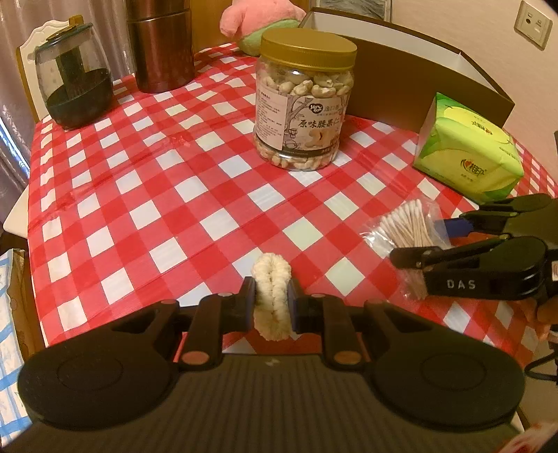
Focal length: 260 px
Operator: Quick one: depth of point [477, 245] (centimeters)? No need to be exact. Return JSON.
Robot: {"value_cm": 14}
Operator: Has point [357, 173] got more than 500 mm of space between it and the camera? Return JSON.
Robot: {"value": false}
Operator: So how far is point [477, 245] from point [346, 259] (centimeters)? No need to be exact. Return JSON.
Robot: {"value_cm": 11}
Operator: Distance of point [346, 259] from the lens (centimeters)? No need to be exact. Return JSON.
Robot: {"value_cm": 22}
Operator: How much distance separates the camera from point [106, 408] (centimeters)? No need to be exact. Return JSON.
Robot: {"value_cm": 4}
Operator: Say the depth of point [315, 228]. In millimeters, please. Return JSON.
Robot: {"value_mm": 239}
